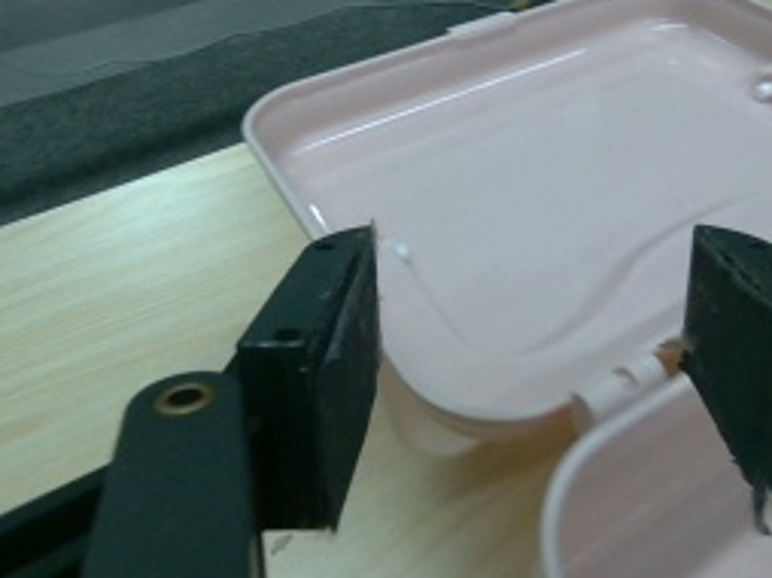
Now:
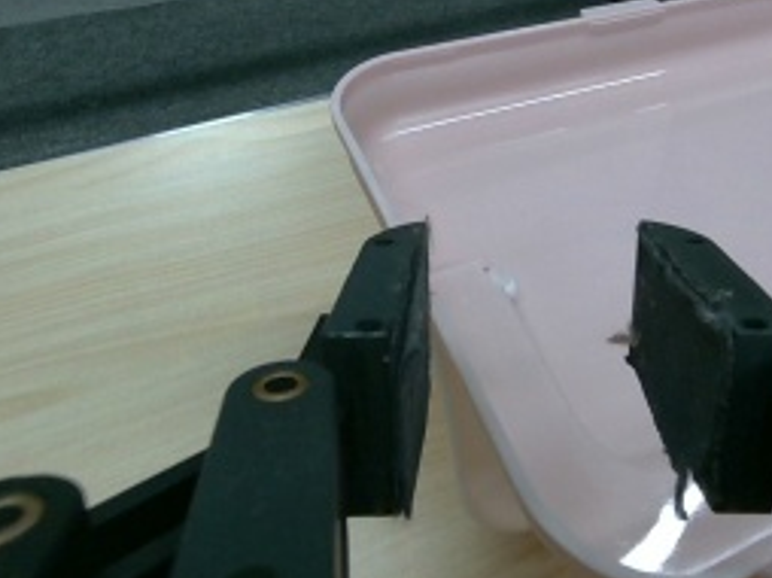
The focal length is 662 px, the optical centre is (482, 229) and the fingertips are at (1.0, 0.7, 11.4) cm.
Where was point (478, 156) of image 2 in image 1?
[377, 157]
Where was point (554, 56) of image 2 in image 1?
[432, 69]
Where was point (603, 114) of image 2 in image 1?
[479, 111]
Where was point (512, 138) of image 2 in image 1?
[403, 140]
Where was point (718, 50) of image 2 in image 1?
[573, 46]
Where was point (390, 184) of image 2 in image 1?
[302, 191]
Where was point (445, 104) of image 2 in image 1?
[343, 120]
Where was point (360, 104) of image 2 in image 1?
[269, 129]
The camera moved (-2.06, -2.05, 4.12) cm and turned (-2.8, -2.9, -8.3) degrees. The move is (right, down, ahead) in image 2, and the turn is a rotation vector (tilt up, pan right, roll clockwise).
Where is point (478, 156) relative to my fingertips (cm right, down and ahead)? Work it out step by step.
In image 1: (377, 157)
Lens distortion: small
Corrected for the turn = (377, 157) rotated by (2.8, 2.9, 8.3) degrees = (424, 113)
Parallax in x = 424 − 478 = -54 px
Pixels from centre = 424 − 482 = -58 px
Depth = (focal length × move right − pixels from centre × move ahead) ÷ parallax = (662 × (-2.06) − (-58) × 4.12) ÷ (-54) = (-1363.72 − (-238.96)) ÷ (-54) = -1124.76 ÷ (-54) = 20.8 cm
Right of the camera = (x − centre x) × depth ÷ focal length = (478 − 482) × 20.8 ÷ 662 = -0.1 cm
Down from the camera = (y − centre y) × depth ÷ focal length = (156 − 229) × 20.8 ÷ 662 = -2.3 cm
From the fingertips = (right, down, depth) − fingertips = (-0.1, -2.3, 20.8) − (1.0, 0.7, 11.4) = (-1.1, -3.0, 9.4) cm
Between the fingers? no
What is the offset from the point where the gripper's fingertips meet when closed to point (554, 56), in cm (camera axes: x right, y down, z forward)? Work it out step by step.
In image 1: (432, 69)
Lens distortion: small
Corrected for the turn = (432, 69) rotated by (2.8, 2.9, 8.3) degrees = (491, 32)
Parallax in x = 491 − 554 = -63 px
Pixels from centre = 491 − 482 = 9 px
Depth = (focal length × move right − pixels from centre × move ahead) ÷ parallax = (662 × (-2.06) − 9 × 4.12) ÷ (-63) = (-1363.72 − 37.08) ÷ (-63) = -1400.8 ÷ (-63) = 22.2 cm
Right of the camera = (x − centre x) × depth ÷ focal length = (554 − 482) × 22.2 ÷ 662 = 2.4 cm
Down from the camera = (y − centre y) × depth ÷ focal length = (56 − 229) × 22.2 ÷ 662 = -5.8 cm
From the fingertips = (right, down, depth) − fingertips = (2.4, -5.8, 22.2) − (1.0, 0.7, 11.4) = (1.4, -6.5, 10.8) cm
Between the fingers? no
